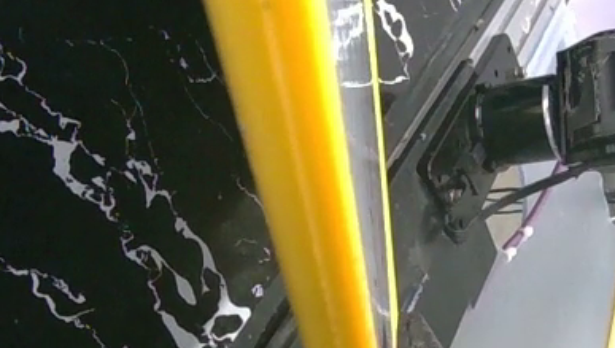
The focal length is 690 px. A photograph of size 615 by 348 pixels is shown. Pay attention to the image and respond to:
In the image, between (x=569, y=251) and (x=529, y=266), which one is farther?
(x=569, y=251)

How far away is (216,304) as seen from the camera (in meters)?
0.302

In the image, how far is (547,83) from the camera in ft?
1.546

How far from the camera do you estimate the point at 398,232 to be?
419 millimetres

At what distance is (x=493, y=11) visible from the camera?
582mm

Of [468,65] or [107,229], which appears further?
[468,65]

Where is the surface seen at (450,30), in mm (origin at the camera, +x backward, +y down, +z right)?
(-516, -106, 107)

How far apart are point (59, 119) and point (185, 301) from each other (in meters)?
0.086

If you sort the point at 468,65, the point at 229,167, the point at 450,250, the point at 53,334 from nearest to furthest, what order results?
the point at 53,334
the point at 229,167
the point at 450,250
the point at 468,65

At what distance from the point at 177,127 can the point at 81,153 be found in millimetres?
47

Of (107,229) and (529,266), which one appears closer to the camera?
(107,229)

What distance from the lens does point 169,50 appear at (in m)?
0.303

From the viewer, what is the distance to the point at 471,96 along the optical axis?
0.508 meters

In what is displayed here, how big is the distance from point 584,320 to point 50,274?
0.581 metres

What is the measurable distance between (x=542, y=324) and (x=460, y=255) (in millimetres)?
166

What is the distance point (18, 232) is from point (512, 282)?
1.340 feet

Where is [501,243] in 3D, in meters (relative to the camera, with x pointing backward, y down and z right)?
(-0.537, 0.056, 0.156)

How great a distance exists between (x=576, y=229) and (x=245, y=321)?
1.585ft

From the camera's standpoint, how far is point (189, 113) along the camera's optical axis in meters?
0.306

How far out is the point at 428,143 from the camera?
46.4 centimetres

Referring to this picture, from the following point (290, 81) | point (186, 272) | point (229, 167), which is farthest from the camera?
point (229, 167)

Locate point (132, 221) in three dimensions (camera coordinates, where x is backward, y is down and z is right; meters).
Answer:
(-0.276, 0.019, -0.067)

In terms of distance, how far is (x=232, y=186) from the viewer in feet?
1.051
